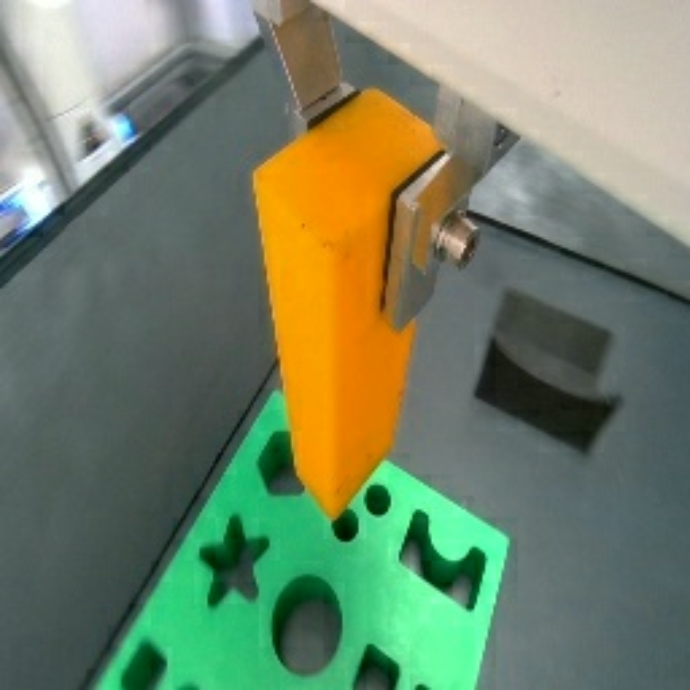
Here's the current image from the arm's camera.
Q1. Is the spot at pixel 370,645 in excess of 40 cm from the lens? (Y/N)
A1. N

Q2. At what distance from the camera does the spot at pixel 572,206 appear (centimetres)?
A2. It's roughly 56 cm from the lens.

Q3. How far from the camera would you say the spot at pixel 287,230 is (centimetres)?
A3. Roughly 12 cm from the viewpoint.

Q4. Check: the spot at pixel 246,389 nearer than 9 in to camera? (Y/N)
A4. N

